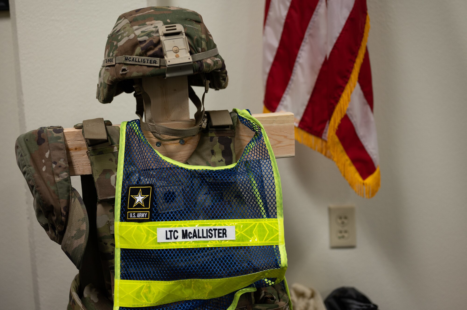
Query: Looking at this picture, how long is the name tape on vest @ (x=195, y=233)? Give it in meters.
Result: roughly 0.153 m
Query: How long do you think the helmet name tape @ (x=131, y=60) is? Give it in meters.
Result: roughly 0.117 m
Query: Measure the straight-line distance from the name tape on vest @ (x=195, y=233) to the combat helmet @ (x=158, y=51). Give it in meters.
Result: roughly 0.378 m
